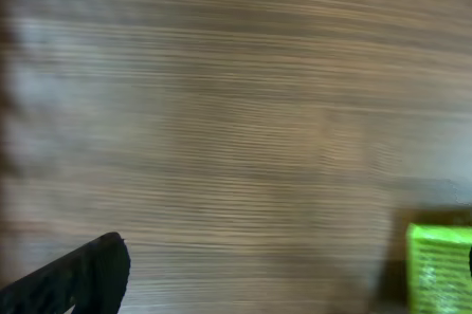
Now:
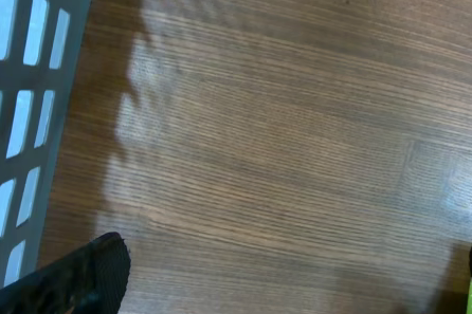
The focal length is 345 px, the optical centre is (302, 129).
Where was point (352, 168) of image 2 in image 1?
[265, 149]
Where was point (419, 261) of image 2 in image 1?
[355, 235]
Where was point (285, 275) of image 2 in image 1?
[212, 270]
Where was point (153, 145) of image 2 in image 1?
[48, 157]
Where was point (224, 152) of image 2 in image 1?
[124, 153]
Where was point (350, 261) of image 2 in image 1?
[280, 246]
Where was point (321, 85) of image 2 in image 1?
[215, 68]
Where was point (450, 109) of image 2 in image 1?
[360, 72]
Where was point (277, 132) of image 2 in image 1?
[177, 124]
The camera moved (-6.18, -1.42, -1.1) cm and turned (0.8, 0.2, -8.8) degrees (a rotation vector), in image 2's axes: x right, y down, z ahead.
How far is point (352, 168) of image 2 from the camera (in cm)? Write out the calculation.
In image 1: (265, 149)
Lens distortion: small
Corrected for the turn = (265, 149) rotated by (-0.8, -0.2, 8.8) degrees = (261, 148)
Disparity in x = 261 − 352 = -91 px
Pixels from centre = 261 − 302 = -41 px
Depth = (focal length × move right − pixels from centre × move ahead) / disparity = (345 × (-6.18) − (-41) × (-1.1)) / (-91) = (-2132.1 − 45.1) / (-91) = -2177.2 / (-91) = 23.9 cm
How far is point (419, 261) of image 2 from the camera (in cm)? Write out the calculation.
In image 1: (355, 235)
Lens distortion: small
Corrected for the turn = (355, 235) rotated by (-0.8, -0.2, 8.8) degrees = (337, 247)
Disparity in x = 337 − 419 = -82 px
Pixels from centre = 337 − 302 = 35 px
Depth = (focal length × move right − pixels from centre × move ahead) / disparity = (345 × (-6.18) − 35 × (-1.1)) / (-82) = (-2132.1 − (-38.5)) / (-82) = -2093.6 / (-82) = 25.5 cm
